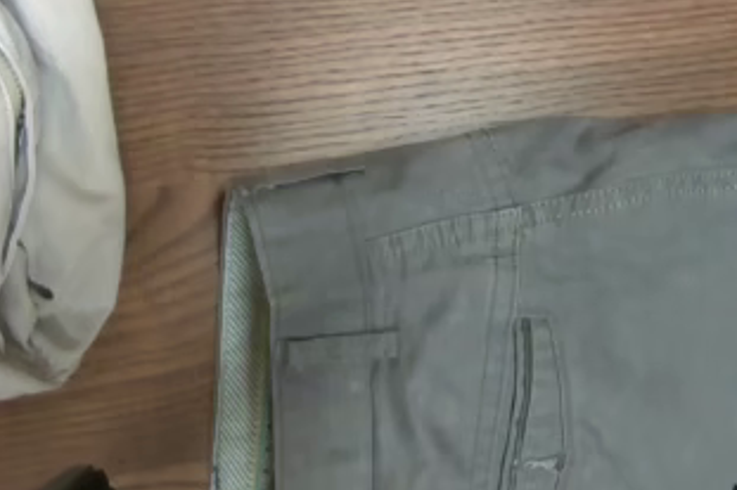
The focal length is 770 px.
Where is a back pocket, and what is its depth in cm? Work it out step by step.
Location: (534, 427)
Edge pixels: (504, 463), (563, 469)
Apparent size = √((563 - 504)² + (469 - 463)²) = 59 px
Actual size ≈ 2.8 cm
Distance from the camera = focal length × actual size / apparent size = 770 × 2.8 / 59 = 36.5 cm
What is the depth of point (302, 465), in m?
0.334
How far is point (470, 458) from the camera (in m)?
0.351
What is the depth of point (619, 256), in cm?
36.2
